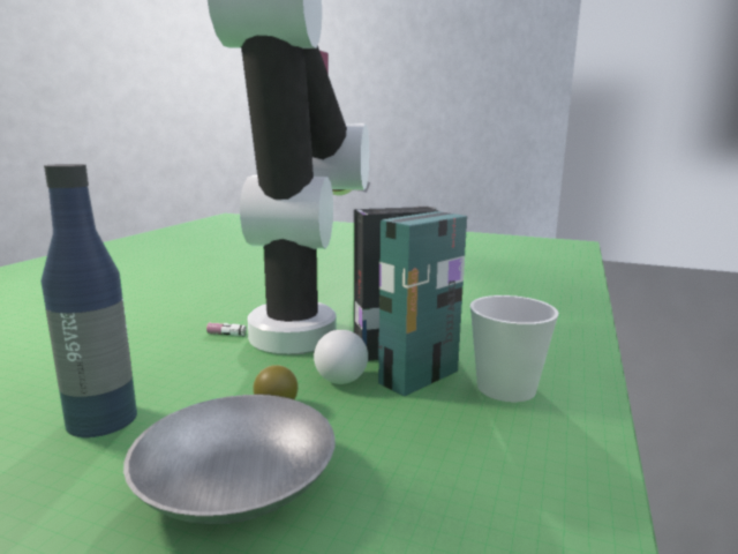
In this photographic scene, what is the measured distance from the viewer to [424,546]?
1.130 feet

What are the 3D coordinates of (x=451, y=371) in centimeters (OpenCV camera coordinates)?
(9.1, 10.4, 58.2)

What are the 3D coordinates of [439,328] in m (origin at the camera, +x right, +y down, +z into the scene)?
(0.074, 0.054, 0.551)

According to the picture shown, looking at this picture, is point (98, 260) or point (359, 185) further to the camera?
point (359, 185)

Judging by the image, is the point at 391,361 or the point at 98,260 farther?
the point at 391,361

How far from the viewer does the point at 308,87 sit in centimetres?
57.6

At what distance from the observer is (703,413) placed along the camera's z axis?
7.125 ft

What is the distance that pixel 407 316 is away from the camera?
0.51m

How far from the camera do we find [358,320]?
617 millimetres

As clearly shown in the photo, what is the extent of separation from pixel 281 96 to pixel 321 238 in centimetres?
15.8

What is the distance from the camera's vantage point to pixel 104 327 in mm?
444

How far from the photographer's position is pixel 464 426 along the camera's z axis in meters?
0.48

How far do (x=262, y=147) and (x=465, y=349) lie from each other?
1.108 feet

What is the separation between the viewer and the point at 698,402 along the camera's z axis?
2.26m

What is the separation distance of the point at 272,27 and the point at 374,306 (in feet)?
1.00

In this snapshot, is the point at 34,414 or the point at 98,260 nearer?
the point at 98,260

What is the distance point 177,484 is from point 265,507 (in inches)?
3.89
